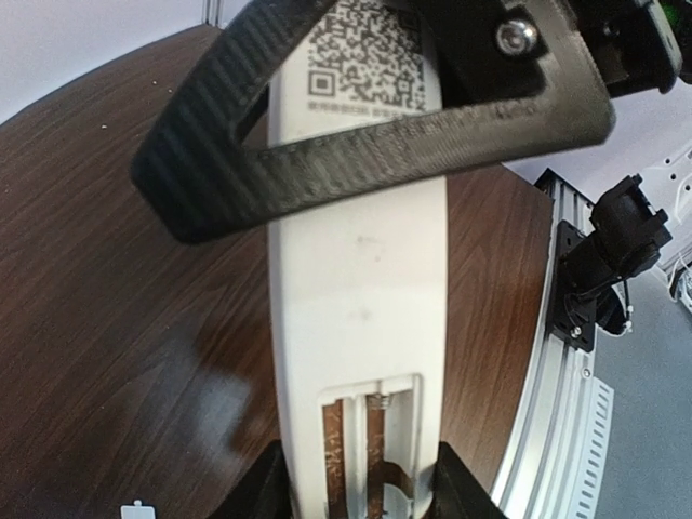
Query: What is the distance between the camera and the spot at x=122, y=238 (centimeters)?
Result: approx. 27.8 cm
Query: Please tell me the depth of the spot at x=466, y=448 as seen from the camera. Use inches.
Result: approx. 10.3 in
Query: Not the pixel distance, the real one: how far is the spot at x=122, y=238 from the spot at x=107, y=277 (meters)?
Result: approx. 0.041 m
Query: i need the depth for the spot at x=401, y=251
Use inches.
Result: approx. 2.7 in
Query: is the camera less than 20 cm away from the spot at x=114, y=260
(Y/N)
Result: N
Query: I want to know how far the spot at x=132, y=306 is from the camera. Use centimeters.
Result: approx. 25.0 cm
